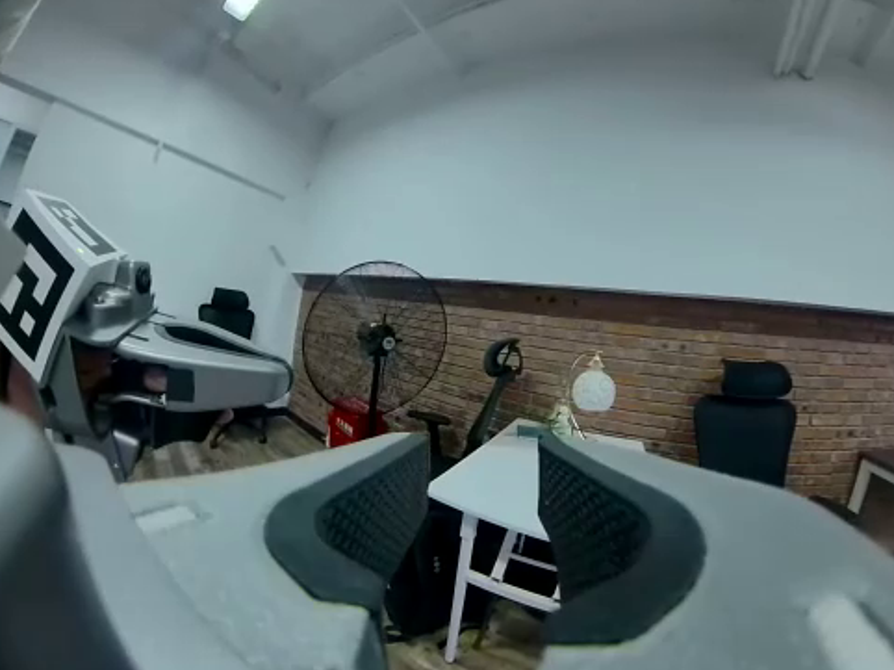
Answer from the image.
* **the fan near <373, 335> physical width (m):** 0.79
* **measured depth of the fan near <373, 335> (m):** 1.35
